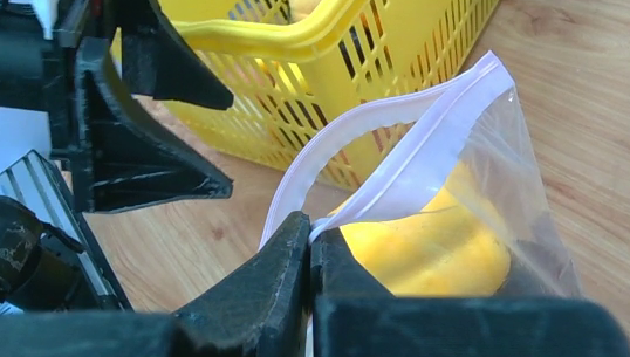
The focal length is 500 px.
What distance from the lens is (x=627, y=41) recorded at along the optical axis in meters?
0.510

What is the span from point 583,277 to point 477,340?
41.3 cm

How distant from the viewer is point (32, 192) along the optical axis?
0.725 meters

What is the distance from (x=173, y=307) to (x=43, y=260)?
14.4 centimetres

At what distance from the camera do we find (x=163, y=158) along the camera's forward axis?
0.274 metres

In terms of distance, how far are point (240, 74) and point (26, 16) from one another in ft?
0.524

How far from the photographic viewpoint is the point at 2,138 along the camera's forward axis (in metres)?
0.767

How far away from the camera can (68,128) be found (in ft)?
0.869

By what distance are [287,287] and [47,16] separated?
207 millimetres

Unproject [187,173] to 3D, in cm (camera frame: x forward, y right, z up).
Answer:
(28.6, -7.1, 0.3)

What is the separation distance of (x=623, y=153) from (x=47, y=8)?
0.454 metres

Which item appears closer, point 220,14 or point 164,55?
point 164,55

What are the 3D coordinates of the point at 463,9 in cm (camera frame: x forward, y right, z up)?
(48.7, 14.7, 16.7)

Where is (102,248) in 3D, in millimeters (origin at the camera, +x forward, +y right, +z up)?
(604, -251, -83)

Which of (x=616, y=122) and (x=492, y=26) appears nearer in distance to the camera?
(x=616, y=122)

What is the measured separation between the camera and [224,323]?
74mm

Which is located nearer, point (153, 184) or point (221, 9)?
point (153, 184)

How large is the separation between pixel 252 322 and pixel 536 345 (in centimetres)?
5.0

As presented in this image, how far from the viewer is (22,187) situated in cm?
74.1

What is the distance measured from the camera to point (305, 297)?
0.361 feet

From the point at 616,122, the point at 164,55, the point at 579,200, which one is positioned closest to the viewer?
the point at 164,55

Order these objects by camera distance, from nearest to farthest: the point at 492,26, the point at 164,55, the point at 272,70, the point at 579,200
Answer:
the point at 164,55
the point at 272,70
the point at 579,200
the point at 492,26

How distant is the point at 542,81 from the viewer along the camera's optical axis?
519mm
